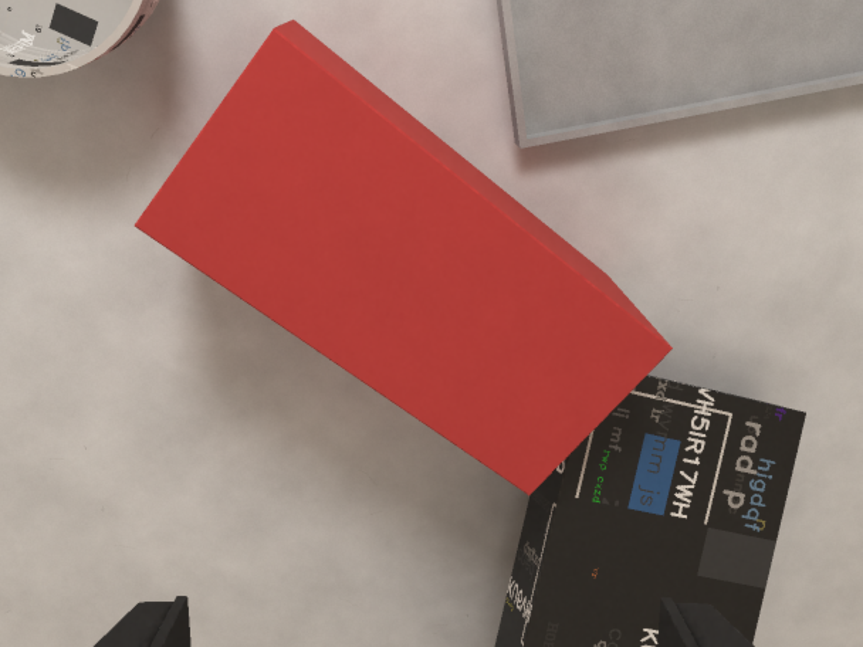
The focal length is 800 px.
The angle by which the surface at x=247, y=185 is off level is 0 degrees.
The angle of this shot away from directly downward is 23 degrees.
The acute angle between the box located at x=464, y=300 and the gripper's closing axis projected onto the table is 39 degrees.
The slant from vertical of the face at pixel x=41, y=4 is 90 degrees.
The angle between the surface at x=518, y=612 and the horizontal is 90 degrees.
